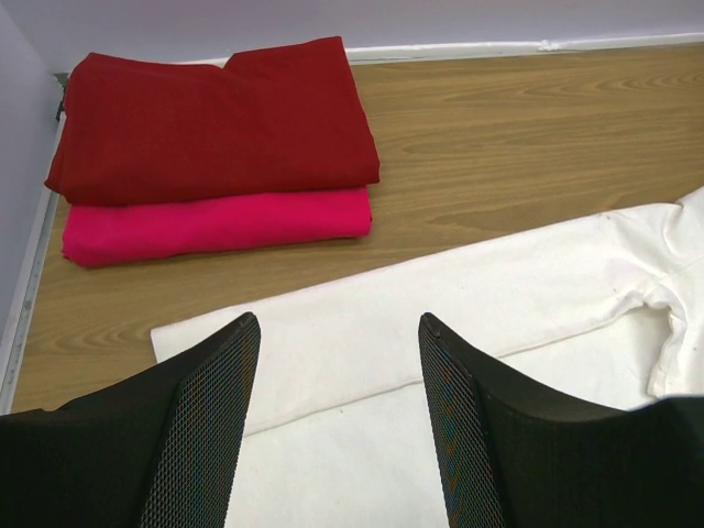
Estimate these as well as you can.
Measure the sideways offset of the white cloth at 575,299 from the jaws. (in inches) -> 8.0in to the right.
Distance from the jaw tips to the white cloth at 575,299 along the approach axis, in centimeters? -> 14.1cm.
